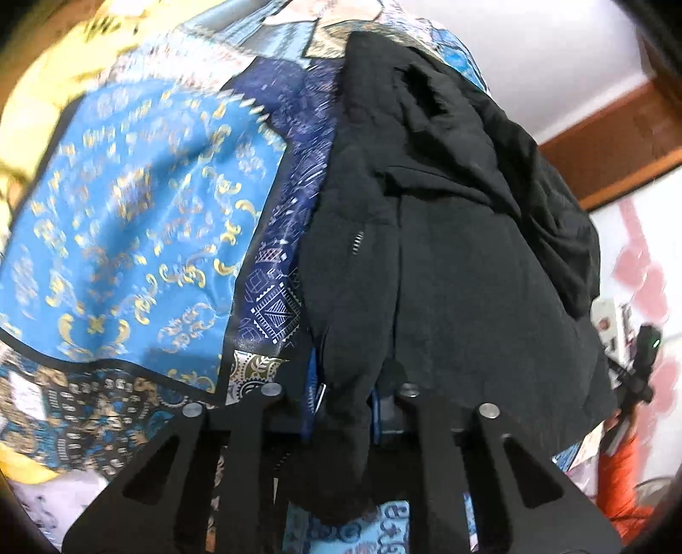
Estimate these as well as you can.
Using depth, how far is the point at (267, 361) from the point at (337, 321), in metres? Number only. 0.049
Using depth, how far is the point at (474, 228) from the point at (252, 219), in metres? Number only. 0.154
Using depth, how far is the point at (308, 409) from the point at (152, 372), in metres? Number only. 0.096
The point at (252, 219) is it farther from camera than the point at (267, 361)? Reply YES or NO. YES
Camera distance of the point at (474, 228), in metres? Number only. 0.171
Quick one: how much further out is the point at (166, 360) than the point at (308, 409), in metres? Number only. 0.038
